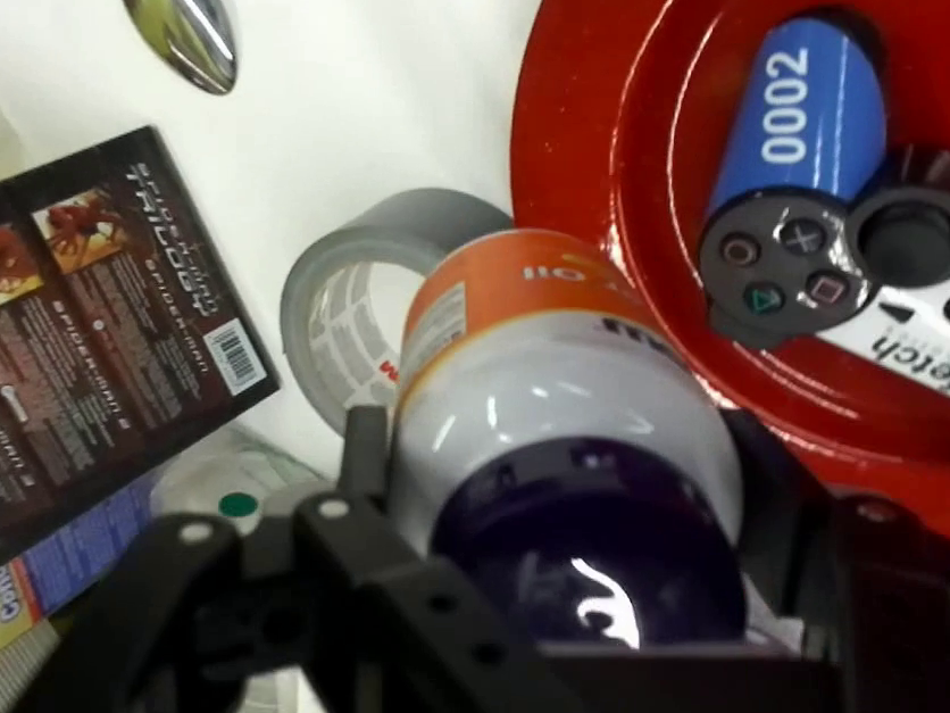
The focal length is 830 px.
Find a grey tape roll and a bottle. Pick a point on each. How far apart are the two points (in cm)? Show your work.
Grey tape roll: at (427, 221), depth ≈ 29.9 cm
Bottle: at (568, 484), depth ≈ 11.9 cm
Offset in the image plane ≈ 7.0 cm
Depth offset = 29.9 − 11.9 = 18.0 cm
Total distance = √(offset in the image plane² + depth offset²) = √(7.0² + 18.0²) = 19.3 cm
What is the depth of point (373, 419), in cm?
15.2
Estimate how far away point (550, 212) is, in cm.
28.3
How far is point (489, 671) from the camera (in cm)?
8.3
